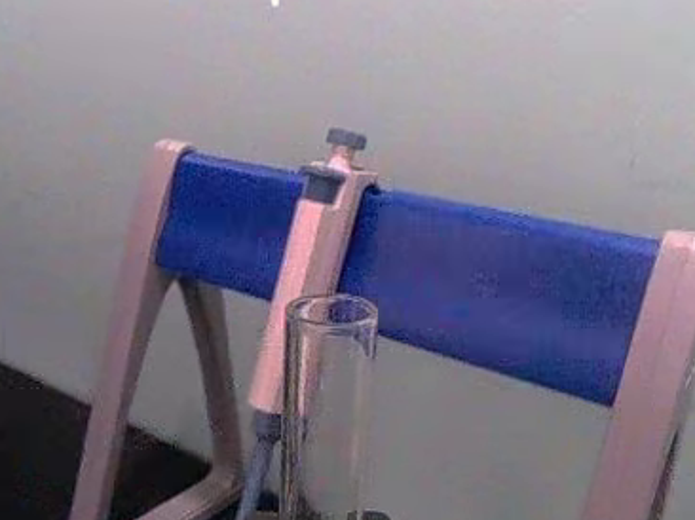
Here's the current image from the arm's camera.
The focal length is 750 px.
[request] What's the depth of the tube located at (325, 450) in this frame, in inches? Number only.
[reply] 5.1
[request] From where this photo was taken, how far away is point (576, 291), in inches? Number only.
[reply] 12.2
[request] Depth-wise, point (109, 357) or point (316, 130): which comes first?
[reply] point (109, 357)
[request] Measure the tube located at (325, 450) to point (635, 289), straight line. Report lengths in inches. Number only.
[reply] 8.1
